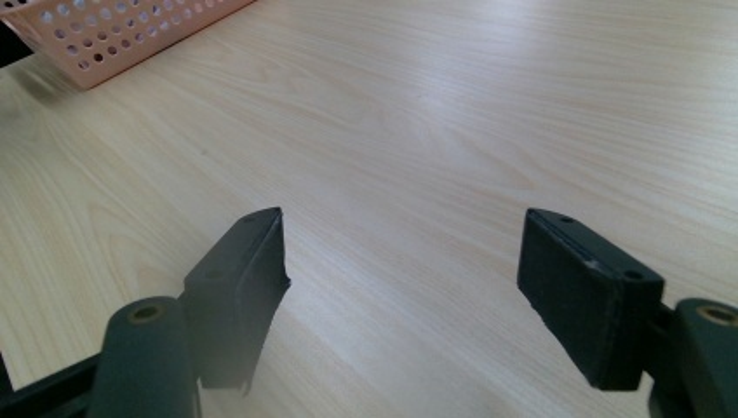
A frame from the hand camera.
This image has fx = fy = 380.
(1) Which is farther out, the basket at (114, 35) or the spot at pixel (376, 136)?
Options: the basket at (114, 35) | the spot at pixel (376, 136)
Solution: the basket at (114, 35)
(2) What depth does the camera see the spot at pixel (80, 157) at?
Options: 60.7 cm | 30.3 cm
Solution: 30.3 cm
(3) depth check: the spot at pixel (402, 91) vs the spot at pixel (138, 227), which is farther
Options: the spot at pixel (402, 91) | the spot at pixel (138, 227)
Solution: the spot at pixel (402, 91)
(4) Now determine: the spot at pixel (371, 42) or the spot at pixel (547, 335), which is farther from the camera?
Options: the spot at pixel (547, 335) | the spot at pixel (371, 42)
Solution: the spot at pixel (371, 42)
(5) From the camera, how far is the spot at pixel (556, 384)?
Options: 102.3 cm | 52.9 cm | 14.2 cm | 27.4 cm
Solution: 14.2 cm
